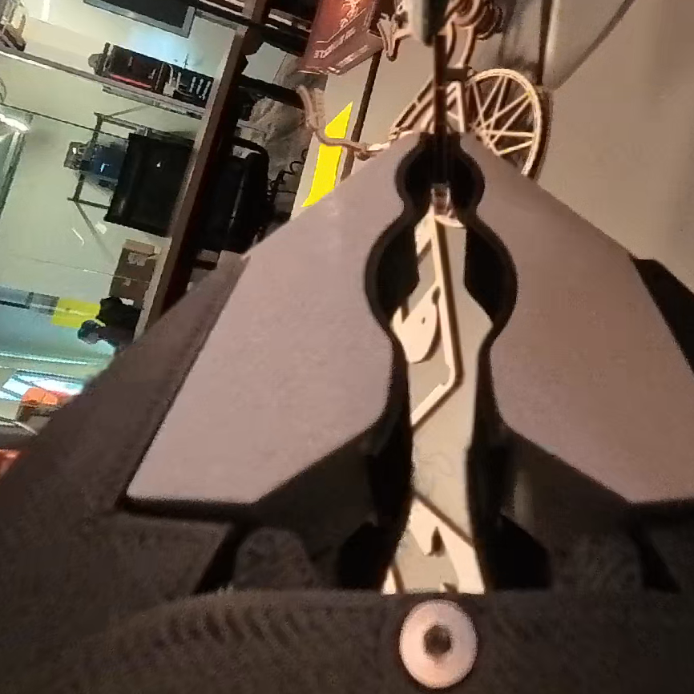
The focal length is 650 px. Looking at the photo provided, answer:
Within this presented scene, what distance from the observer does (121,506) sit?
0.073 meters

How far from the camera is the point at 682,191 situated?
0.149 meters

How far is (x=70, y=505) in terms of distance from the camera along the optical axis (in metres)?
0.074

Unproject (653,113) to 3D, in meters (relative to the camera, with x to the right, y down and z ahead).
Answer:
(0.087, -0.067, 0.162)

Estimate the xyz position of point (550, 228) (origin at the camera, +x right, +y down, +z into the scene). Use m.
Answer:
(0.033, -0.020, 0.097)

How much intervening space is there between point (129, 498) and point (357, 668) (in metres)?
0.030

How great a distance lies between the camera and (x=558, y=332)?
0.269 feet

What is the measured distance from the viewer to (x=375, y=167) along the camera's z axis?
0.372ft

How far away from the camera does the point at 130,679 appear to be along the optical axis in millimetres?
58

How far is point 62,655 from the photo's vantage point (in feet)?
0.211

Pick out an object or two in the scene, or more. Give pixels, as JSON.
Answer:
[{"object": "red-brown box", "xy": [352, 2]}]

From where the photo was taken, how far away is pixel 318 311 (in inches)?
3.52
